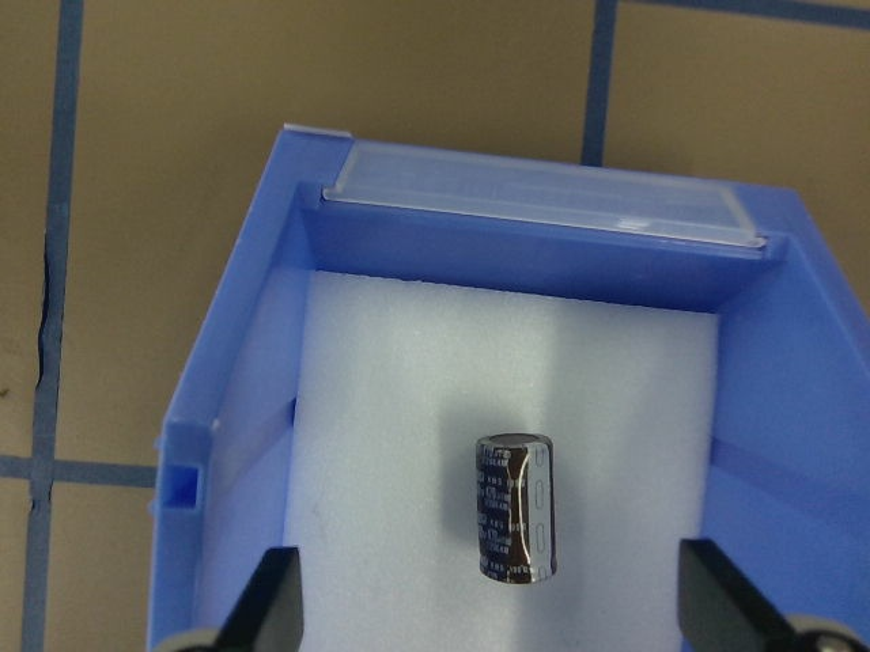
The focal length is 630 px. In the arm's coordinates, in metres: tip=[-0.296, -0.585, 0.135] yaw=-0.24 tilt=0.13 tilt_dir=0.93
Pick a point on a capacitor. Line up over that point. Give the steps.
Capacitor: pixel (514, 461)
Going straight down, the gripper lands at: (454, 471)
Error right in the picture ≈ 0.020 m
Error up in the picture ≈ 0.009 m
Picture right, in the arm's axes = (cos(yaw), sin(yaw)) = (cos(-0.24), sin(-0.24)) = (0.971, -0.238)
Picture up, in the arm's axes = (-sin(yaw), cos(yaw)) = (0.238, 0.971)
Move = error right × picture right + error up × picture up = 0.020 × (0.971, -0.238) + 0.009 × (0.238, 0.971) = (0.022, 0.004) m
Target = tip + move = (-0.296, -0.585) + (0.022, 0.004) = (-0.274, -0.581) m
Distance to move = √(0.022² + 0.004²) = 0.022 m
Already lined up (within 0.02 m)? 0.022 ≥ 0.02, so no
